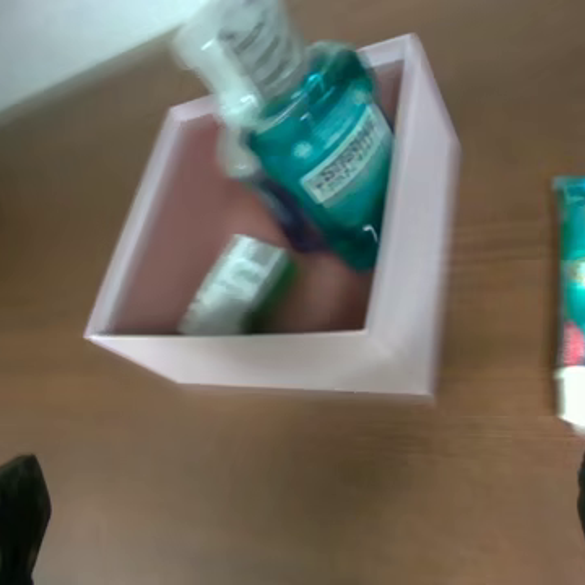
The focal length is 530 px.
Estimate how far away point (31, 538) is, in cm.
9.1
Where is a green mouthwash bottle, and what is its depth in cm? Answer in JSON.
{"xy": [294, 90], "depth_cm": 26.0}
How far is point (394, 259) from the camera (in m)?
0.260
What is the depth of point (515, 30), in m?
0.401
